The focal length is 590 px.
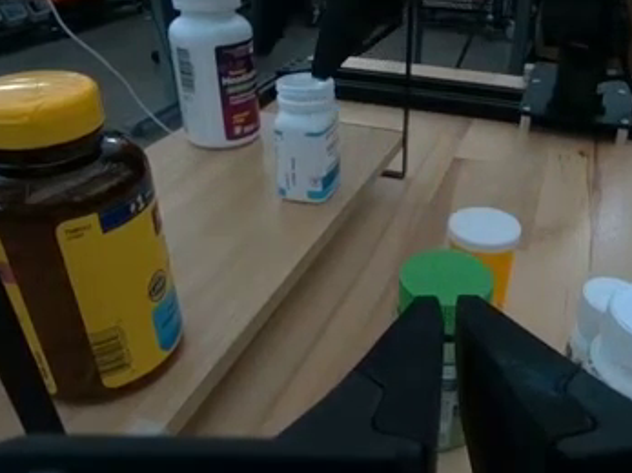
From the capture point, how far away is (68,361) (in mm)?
269

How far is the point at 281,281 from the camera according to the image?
0.359 metres

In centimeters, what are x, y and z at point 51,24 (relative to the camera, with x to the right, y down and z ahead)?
(-160.8, -131.1, 386.4)

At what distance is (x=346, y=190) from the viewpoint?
44.9 cm

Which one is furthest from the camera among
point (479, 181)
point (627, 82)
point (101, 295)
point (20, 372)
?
point (627, 82)

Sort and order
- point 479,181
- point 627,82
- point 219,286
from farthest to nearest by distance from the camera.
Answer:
1. point 627,82
2. point 479,181
3. point 219,286

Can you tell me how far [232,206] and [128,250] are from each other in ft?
0.602

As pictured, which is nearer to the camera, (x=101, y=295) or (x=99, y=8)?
(x=101, y=295)

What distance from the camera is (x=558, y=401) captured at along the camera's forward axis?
0.209ft

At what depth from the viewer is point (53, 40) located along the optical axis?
3.897m

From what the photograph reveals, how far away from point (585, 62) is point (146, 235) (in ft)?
1.771

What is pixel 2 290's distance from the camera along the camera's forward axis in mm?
178

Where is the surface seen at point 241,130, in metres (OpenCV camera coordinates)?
(-0.061, -0.090, 0.510)

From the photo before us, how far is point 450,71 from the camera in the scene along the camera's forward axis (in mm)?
815

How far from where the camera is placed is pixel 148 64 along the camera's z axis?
11.111 ft

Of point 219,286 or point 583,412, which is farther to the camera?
point 219,286

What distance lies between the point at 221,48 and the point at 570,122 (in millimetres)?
395

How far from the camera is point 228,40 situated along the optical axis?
0.467 metres

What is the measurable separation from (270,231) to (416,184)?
7.75 inches

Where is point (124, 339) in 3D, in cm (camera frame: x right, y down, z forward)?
(-8.2, 4.5, 27.2)

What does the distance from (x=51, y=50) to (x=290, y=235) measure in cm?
384.3

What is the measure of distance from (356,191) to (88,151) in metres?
0.237

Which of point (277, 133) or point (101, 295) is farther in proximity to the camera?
point (277, 133)
